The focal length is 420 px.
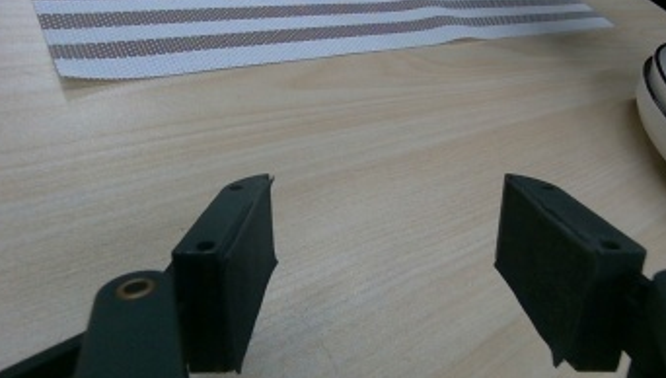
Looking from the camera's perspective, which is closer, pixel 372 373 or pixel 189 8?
pixel 372 373

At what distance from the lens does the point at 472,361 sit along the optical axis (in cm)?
13.8

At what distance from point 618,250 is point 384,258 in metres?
0.09

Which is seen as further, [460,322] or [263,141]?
[263,141]

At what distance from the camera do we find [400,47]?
248mm

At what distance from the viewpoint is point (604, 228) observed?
0.07 metres

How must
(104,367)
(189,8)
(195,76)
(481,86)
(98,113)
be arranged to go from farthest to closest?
(481,86)
(189,8)
(195,76)
(98,113)
(104,367)

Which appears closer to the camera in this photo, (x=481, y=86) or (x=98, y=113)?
(x=98, y=113)

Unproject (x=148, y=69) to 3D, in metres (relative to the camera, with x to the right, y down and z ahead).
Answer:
(-0.078, -0.051, 0.182)

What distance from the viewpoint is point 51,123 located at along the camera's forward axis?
0.15 metres

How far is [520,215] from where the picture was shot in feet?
0.29

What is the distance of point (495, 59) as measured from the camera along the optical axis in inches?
10.78

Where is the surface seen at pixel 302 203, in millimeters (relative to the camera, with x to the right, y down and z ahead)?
(-11, 5, 160)

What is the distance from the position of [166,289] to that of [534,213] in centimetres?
7.0

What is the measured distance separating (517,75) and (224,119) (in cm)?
19.4

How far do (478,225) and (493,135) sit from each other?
65 millimetres

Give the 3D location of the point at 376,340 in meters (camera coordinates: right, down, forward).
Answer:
(0.014, 0.048, 0.134)

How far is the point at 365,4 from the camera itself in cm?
26.9

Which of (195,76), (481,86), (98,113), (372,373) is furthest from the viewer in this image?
(481,86)

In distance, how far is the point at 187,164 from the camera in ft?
0.52

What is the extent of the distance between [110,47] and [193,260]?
15.4cm

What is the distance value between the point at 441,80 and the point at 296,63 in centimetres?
8.4

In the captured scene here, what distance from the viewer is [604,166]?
0.23 metres
